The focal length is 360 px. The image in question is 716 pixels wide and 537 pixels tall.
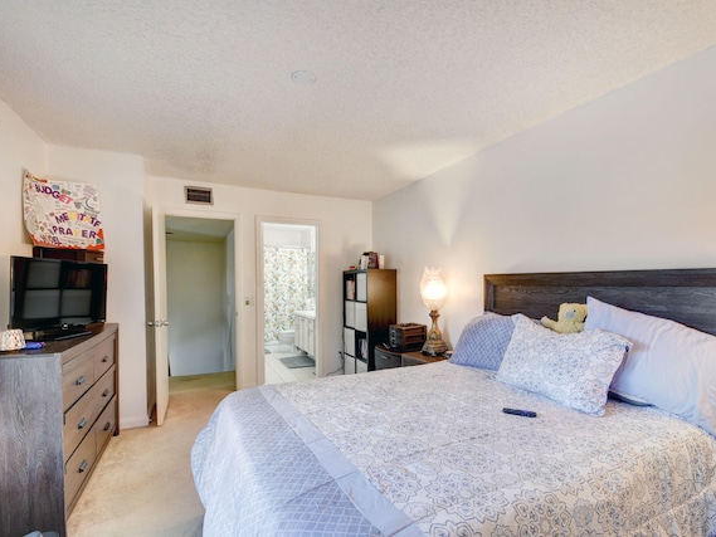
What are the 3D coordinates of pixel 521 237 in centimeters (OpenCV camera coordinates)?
(123, -24, 260)

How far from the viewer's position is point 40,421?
68.9 inches

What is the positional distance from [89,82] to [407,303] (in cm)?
317

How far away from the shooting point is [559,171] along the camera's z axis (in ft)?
7.61

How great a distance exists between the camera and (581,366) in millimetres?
1592

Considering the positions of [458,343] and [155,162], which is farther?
[155,162]

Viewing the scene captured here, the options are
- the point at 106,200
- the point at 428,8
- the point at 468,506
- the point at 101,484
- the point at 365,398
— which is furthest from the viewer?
the point at 106,200

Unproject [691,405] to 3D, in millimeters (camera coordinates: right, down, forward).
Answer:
(1389, 570, 1412)

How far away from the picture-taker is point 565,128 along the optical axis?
7.46 feet

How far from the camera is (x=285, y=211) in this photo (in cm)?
434

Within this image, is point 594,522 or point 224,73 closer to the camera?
point 594,522

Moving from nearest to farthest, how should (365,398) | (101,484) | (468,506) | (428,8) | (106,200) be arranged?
(468,506) → (428,8) → (365,398) → (101,484) → (106,200)

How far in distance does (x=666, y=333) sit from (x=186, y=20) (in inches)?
99.3

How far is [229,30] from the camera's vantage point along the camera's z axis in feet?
5.13

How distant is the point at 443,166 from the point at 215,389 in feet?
11.8

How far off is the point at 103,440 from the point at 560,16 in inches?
147

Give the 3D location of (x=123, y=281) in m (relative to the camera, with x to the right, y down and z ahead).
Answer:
(-2.01, 0.11, 3.17)

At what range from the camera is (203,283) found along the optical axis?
19.9 ft

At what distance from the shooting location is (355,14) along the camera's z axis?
57.0 inches

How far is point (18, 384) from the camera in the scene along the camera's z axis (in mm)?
1716

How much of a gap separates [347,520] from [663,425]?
1.35 metres

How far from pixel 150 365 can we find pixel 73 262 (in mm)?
1476

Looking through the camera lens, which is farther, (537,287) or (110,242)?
(110,242)
